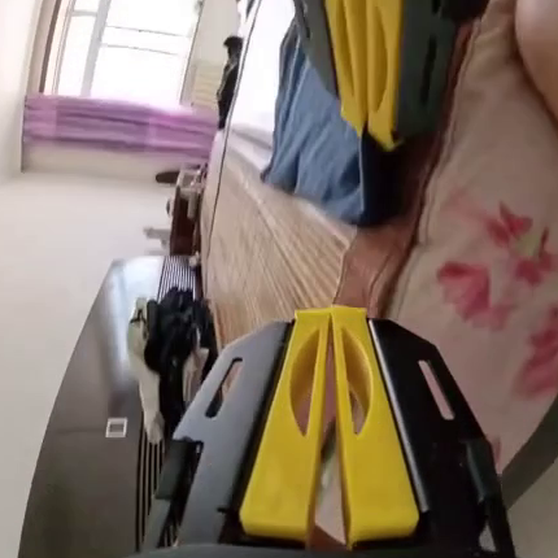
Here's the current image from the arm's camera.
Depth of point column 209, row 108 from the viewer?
4.5 metres
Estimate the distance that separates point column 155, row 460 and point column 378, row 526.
1.6 metres
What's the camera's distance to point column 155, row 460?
1.4 metres
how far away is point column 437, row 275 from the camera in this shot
0.3 metres
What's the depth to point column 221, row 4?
3.9 metres
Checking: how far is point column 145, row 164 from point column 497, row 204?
5.0 metres
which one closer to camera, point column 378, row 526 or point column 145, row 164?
point column 378, row 526
